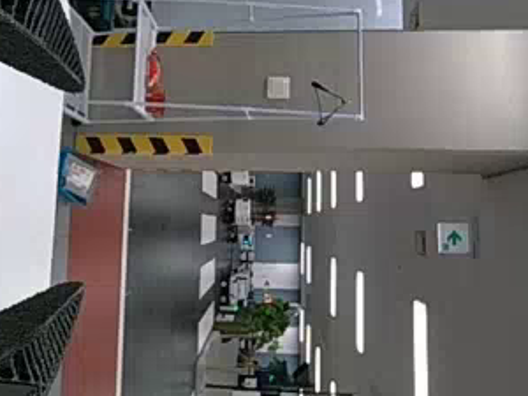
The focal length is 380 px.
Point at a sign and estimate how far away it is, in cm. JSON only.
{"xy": [453, 231], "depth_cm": 284.8}
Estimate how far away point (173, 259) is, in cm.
479.0
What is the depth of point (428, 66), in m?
2.059
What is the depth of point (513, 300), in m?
2.419
